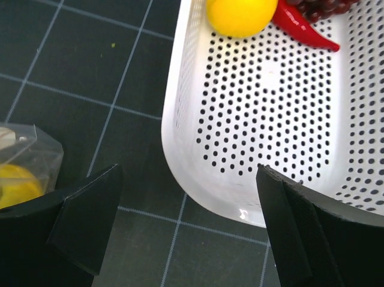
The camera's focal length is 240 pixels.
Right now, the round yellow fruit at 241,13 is 19.9 cm from the gripper tips.
